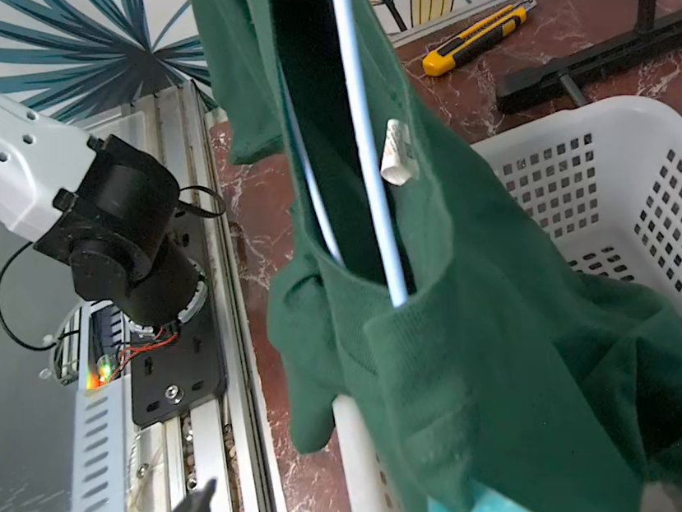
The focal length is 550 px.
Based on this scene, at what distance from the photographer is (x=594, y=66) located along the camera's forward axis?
505mm

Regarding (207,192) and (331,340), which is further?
(207,192)

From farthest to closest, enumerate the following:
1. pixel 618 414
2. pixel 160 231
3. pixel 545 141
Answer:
pixel 160 231, pixel 545 141, pixel 618 414

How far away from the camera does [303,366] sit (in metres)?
0.308

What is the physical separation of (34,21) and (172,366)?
40.3cm

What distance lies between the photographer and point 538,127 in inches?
14.67

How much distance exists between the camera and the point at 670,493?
0.281ft

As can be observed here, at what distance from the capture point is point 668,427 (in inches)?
11.02

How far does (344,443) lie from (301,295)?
0.076 meters

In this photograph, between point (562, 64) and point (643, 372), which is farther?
point (562, 64)

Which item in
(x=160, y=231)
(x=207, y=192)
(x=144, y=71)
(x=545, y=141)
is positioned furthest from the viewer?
(x=144, y=71)

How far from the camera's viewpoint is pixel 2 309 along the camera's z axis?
58.2 centimetres

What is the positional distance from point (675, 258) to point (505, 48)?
321 millimetres

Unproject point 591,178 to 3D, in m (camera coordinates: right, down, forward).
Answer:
(0.190, -0.055, 0.392)

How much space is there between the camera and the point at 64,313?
55.7 centimetres

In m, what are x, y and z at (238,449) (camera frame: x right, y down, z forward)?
(-0.069, 0.128, 0.433)

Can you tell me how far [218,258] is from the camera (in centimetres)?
54.2

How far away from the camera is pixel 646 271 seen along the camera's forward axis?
38.9 centimetres

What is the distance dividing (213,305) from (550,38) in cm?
43.8

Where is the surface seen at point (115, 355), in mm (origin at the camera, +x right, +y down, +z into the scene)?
(-184, 74, 513)

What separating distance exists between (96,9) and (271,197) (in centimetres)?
29.1

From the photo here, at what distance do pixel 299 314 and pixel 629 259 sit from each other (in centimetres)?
26.0

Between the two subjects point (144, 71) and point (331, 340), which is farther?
point (144, 71)
